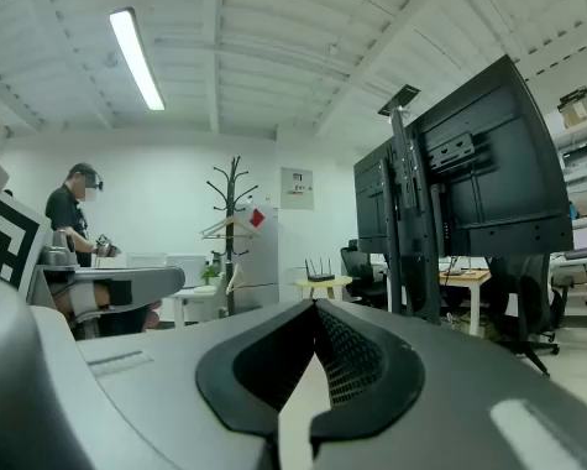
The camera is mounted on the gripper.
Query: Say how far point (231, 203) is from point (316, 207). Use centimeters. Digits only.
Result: 148.4
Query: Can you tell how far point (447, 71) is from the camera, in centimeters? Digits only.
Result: 114.5
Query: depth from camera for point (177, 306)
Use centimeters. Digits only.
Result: 141.0
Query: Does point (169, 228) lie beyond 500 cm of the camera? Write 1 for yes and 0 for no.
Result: 0
